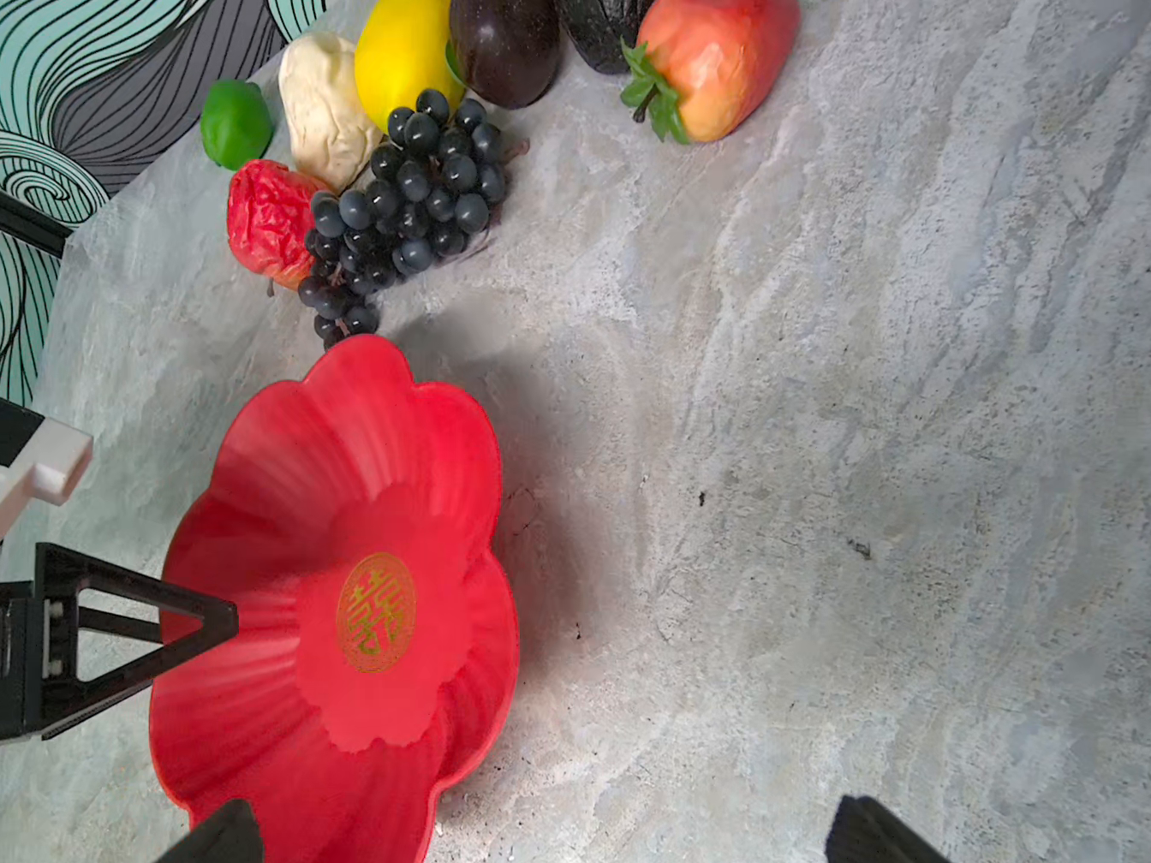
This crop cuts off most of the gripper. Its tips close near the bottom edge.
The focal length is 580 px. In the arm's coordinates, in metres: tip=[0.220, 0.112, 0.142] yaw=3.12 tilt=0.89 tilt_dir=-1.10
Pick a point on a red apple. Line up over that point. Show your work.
Red apple: at (272, 217)
Where the gripper would land: (729, 754)
Error right in the image ≈ -0.248 m
Error up in the image ≈ 0.288 m
Image right, in the arm's axes = (cos(yaw), sin(yaw)) = (cos(3.12), sin(3.12)) = (-1.000, 0.022)
Image up, in the arm's axes = (-sin(yaw), cos(yaw)) = (-0.022, -1.000)
Move = error right × image right + error up × image up = -0.248 × (-1.000, 0.022) + 0.288 × (-0.022, -1.000) = (0.242, -0.293) m
Goal = tip + move = (0.220, 0.112) + (0.242, -0.293) = (0.462, -0.181) m
Length of the move = √(0.242² + (-0.293)²) = 0.380 m
Already lined up (within 0.02 m)? 0.380 ≥ 0.02, so no
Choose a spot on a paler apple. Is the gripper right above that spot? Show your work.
Paler apple: at (710, 66)
Where the gripper would land: (729, 754)
Error right in the image ≈ 0.023 m (as if seen from straight overhead; perspective puts the point's pixel left of the landing spot)
Error up in the image ≈ 0.248 m
Image right, in the arm's axes = (cos(yaw), sin(yaw)) = (cos(3.12), sin(3.12)) = (-1.000, 0.022)
Image up, in the arm's axes = (-sin(yaw), cos(yaw)) = (-0.022, -1.000)
Move = error right × image right + error up × image up = 0.023 × (-1.000, 0.022) + 0.248 × (-0.022, -1.000) = (-0.028, -0.247) m
Goal = tip + move = (0.220, 0.112) + (-0.028, -0.247) = (0.192, -0.135) m
Length of the move = √((-0.028)² + (-0.247)²) = 0.249 m
Lined up (within 0.02 m)? 0.249 ≥ 0.02, so no
